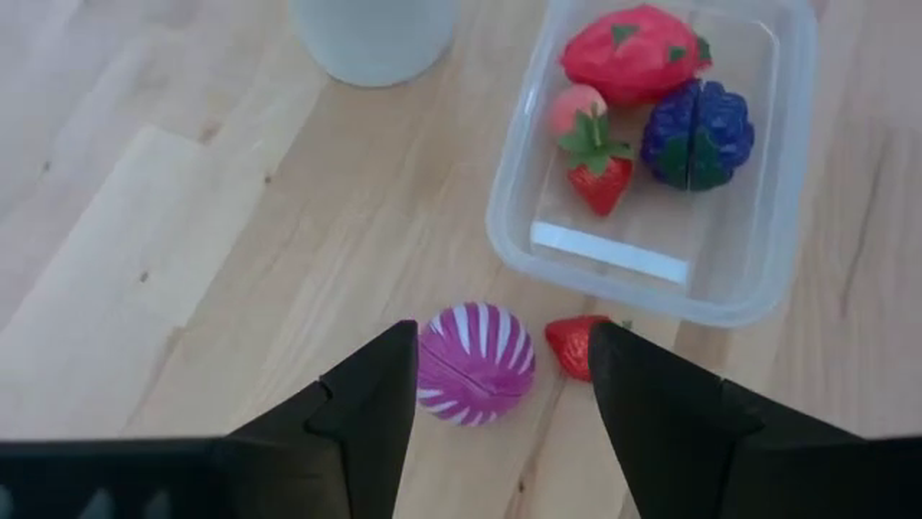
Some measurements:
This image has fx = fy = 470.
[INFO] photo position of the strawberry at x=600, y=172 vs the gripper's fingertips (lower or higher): higher
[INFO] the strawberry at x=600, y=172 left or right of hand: right
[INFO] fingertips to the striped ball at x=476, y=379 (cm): 9
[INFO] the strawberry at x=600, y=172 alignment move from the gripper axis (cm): 5 to the right, 2 up
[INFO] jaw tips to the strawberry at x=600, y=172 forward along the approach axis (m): 0.13
